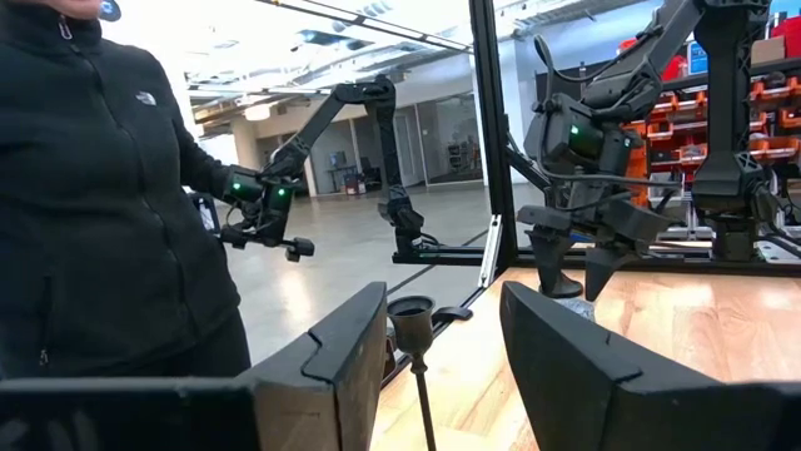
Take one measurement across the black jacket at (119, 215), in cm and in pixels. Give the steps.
Real size ~ 39.0 cm
Edges: (119, 45), (119, 367)
Size in pixels = 367 - 45 = 322 px
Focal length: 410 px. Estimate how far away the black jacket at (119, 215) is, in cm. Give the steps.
Distance = focal length * real size / size in pixels = 410 * 39.0 / 322 = 49.7 cm
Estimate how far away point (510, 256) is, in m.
0.802
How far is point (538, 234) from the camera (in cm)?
49.0
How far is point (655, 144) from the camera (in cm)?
208.1
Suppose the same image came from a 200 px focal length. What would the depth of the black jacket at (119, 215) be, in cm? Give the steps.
Distance = focal length * real size / size in pixels = 200 * 39.0 / 322 = 24.2 cm
